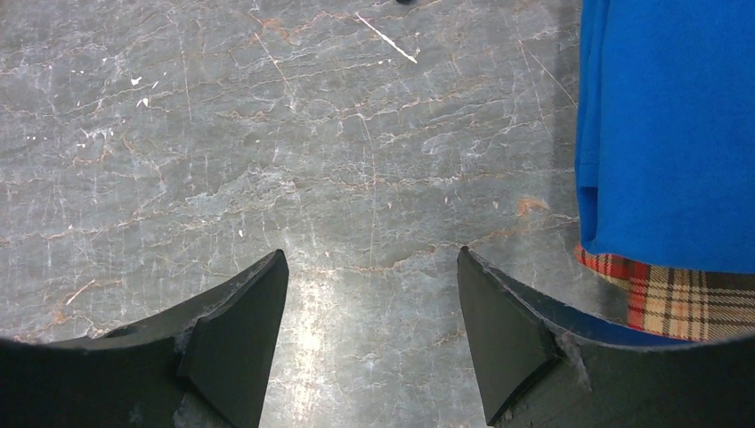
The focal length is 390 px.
- side shift to align with the plaid cloth at (690, 305) (inches; positive means right): +6
- the blue T-shirt at (664, 165) left/right from fingers (inches; count right as positive): +5
